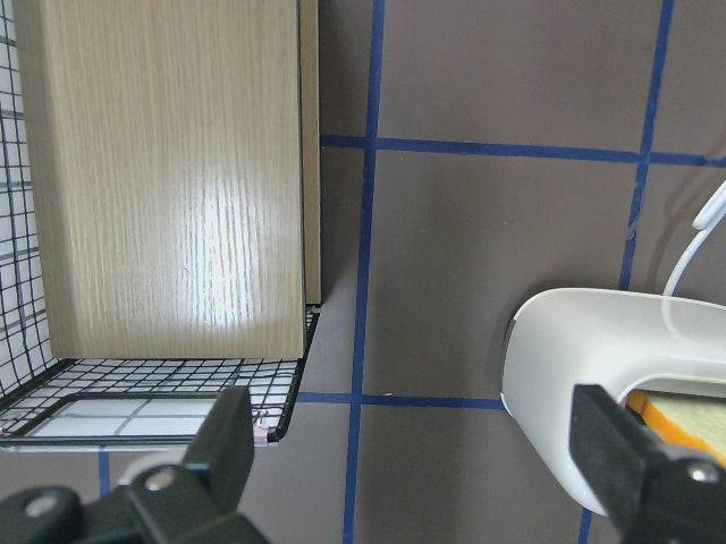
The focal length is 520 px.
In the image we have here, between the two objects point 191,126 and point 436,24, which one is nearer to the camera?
point 191,126

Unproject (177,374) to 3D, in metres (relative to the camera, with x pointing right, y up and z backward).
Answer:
(-0.140, -0.076, -0.386)

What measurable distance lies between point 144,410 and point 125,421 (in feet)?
0.046

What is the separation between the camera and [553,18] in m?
0.451

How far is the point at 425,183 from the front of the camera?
467 millimetres

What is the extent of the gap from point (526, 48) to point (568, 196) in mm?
135

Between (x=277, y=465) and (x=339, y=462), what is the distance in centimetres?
5.9

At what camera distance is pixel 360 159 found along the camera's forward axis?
461 millimetres

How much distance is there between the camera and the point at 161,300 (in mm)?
370

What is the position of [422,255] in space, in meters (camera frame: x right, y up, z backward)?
(0.049, 0.014, -0.475)

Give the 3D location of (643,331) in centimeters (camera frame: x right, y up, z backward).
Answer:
(18.7, -4.1, -35.5)

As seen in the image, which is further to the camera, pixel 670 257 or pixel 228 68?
pixel 670 257

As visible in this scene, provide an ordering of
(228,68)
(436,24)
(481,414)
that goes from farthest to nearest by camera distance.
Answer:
(481,414), (436,24), (228,68)

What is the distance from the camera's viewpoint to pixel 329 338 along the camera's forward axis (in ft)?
1.580

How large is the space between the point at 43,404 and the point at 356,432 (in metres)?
0.262

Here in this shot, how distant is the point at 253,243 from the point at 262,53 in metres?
0.130

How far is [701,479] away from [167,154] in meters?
0.345

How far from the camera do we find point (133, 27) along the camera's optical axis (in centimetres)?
34.4

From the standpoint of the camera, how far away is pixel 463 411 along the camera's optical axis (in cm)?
49.6

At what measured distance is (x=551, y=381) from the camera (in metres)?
0.376

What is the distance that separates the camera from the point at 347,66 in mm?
450

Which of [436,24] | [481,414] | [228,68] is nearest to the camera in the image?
[228,68]

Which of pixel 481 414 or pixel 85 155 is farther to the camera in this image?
pixel 481 414
